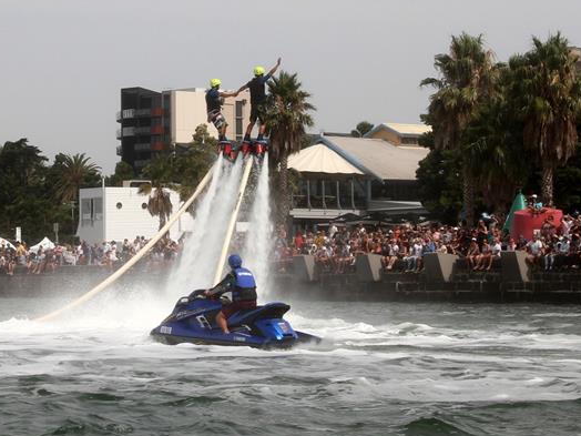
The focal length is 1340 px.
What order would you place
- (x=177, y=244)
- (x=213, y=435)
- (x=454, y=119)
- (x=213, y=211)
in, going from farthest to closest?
(x=454, y=119) → (x=177, y=244) → (x=213, y=211) → (x=213, y=435)

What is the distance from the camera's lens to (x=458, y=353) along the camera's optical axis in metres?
23.1

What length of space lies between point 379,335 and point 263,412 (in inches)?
390

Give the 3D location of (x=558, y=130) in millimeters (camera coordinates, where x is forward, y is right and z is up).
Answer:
(50430, 10064, 3292)

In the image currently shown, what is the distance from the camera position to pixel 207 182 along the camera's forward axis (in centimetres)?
3744

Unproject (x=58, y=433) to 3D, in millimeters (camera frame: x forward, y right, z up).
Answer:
(15534, -2701, -2501)

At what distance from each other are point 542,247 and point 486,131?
19.7 metres

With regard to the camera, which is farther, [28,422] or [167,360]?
[167,360]

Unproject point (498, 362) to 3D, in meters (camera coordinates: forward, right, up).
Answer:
(21.60, 3.35, -2.32)

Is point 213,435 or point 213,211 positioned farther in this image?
point 213,211

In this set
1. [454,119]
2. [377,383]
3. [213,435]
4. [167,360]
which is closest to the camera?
[213,435]

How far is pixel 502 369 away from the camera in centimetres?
2059

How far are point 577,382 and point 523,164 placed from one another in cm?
3752

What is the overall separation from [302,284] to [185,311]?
20.6 metres

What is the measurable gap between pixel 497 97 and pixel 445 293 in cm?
1973

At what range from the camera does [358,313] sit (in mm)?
36870

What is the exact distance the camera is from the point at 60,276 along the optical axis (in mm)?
56923

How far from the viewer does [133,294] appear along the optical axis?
3908 centimetres

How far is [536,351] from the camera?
76.0 ft

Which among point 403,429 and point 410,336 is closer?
point 403,429

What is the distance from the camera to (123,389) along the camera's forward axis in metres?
19.1

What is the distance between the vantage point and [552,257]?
38.8 metres

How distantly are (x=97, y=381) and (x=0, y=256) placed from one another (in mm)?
44357
